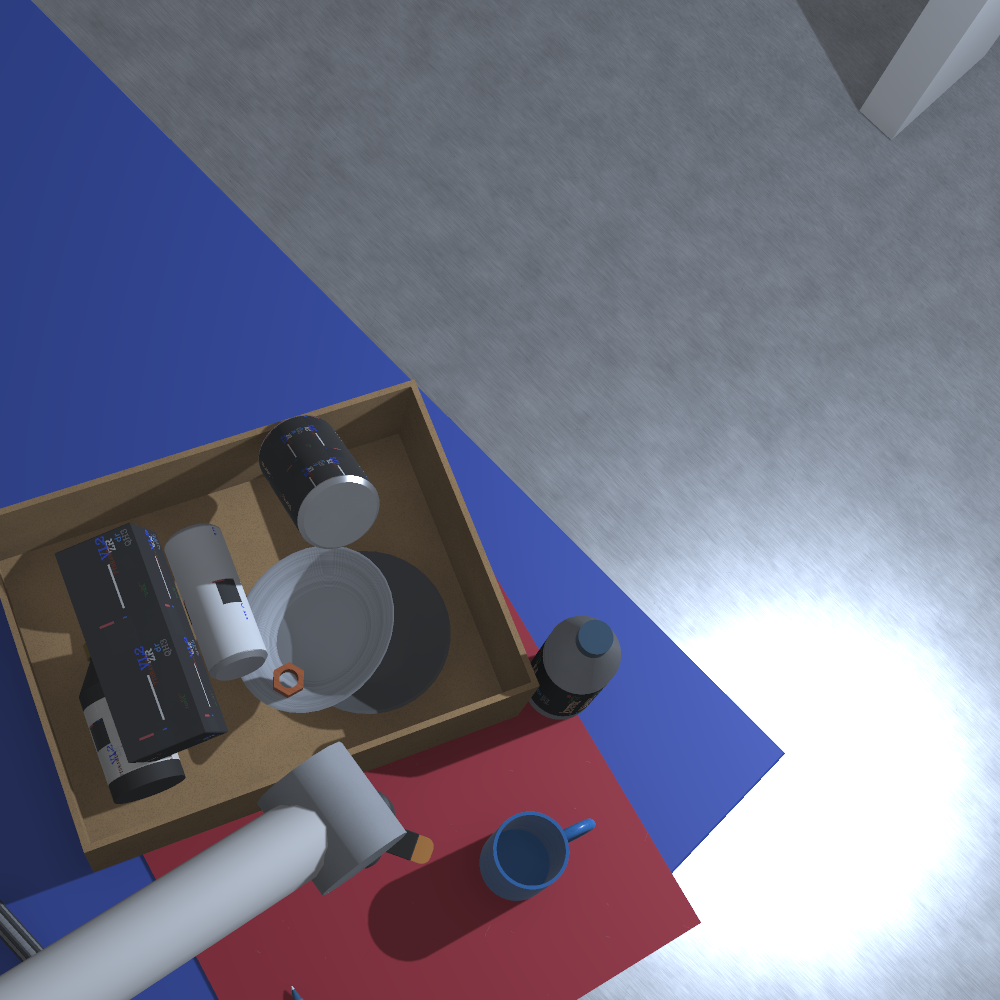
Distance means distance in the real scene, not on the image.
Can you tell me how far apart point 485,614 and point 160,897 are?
0.675 m

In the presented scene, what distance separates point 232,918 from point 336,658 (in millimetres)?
591

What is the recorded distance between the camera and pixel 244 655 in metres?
1.523

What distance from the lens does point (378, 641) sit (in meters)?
1.541

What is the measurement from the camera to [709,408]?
2.585m

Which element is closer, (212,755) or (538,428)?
(212,755)

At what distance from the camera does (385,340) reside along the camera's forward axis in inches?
100.12

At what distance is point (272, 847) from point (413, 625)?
645 mm

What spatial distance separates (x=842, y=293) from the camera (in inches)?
105.56

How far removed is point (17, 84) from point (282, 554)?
557 millimetres

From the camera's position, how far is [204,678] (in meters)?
1.494

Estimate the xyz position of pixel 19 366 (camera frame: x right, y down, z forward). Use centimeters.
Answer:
(-45.3, -12.6, 167.4)

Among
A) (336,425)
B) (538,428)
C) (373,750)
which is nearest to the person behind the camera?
(373,750)

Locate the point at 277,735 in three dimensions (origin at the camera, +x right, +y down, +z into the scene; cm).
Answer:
(-20.0, 21.1, 159.1)

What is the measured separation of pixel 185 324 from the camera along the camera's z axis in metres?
1.713

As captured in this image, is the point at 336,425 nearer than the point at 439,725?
No

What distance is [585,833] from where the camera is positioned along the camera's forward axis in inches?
61.83
